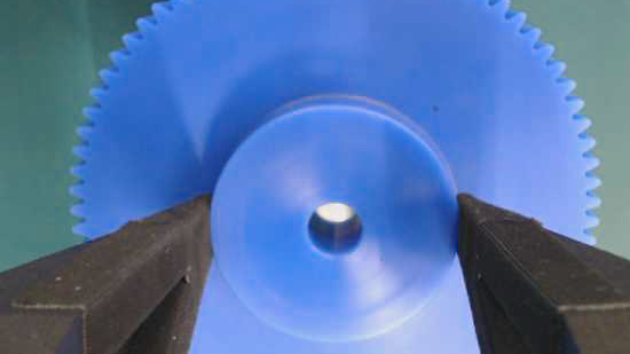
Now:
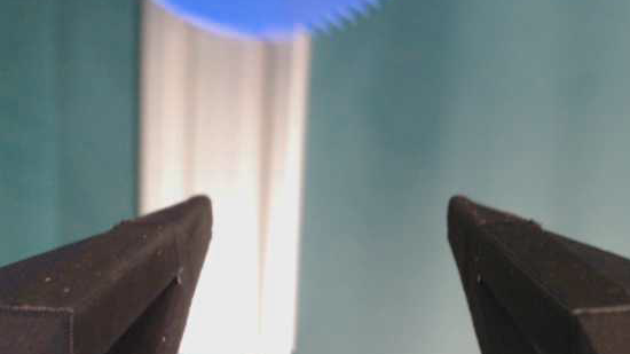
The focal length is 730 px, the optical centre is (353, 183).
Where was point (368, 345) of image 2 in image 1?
out of view
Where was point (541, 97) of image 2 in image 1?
hidden
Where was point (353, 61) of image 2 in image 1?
hidden
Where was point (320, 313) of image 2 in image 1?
out of view
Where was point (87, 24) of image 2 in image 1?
hidden
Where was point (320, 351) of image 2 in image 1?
out of view
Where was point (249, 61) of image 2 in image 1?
hidden
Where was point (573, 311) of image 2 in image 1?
on the gripper
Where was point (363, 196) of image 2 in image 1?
out of view
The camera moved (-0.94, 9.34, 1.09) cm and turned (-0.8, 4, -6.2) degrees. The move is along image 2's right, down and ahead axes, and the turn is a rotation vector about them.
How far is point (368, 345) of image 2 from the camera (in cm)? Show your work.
In image 1: out of view, so can't triangulate
Estimated depth ≈ 32.4 cm
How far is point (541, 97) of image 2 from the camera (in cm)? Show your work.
In image 1: hidden, so can't triangulate
Estimated depth ≈ 30.8 cm
